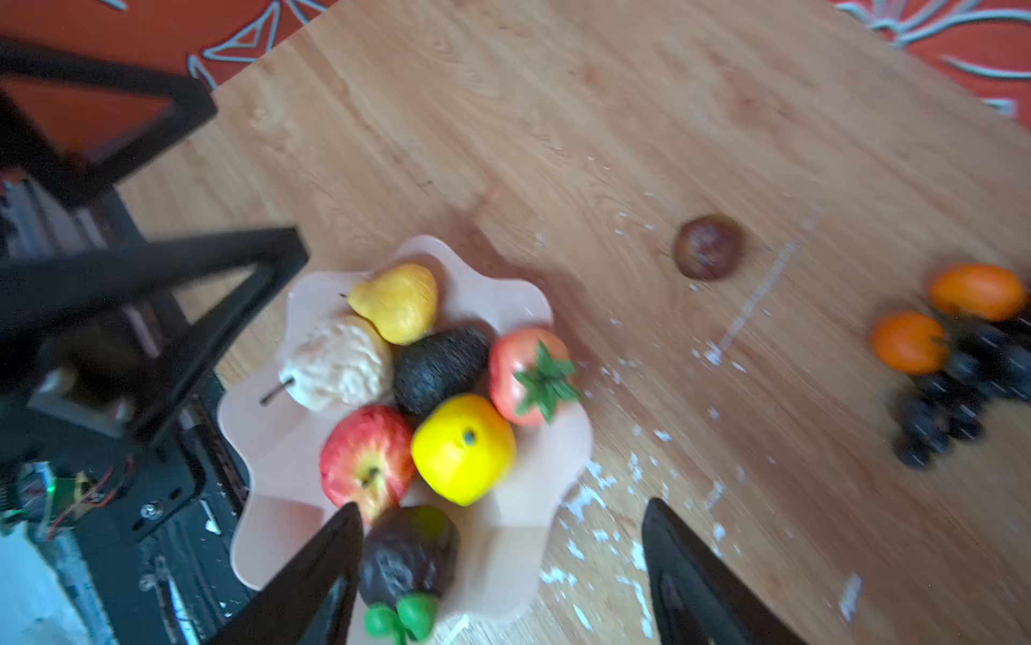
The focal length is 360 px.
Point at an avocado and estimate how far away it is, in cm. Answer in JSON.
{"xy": [441, 368], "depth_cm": 25.4}
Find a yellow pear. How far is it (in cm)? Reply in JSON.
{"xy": [396, 301], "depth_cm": 24.7}
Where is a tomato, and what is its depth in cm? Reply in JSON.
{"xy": [524, 374], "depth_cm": 20.9}
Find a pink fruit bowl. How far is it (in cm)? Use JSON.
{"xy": [267, 425], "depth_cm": 26.8}
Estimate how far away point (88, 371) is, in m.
0.101
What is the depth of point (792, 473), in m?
0.278
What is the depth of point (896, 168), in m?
0.333
